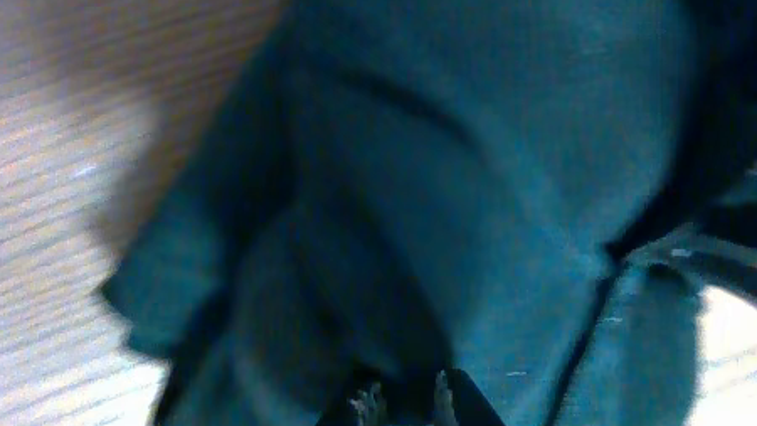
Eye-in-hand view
<question>How much further along its pointing direction must the tool tip go to reach the level of the garment at <438, 150>?</question>
<answer>4.6 cm</answer>
<question>Gripper needs to face the garment at <438, 150>. What's the shift across and up/down?</question>
<answer>0.7 cm to the right, then 2.8 cm up</answer>
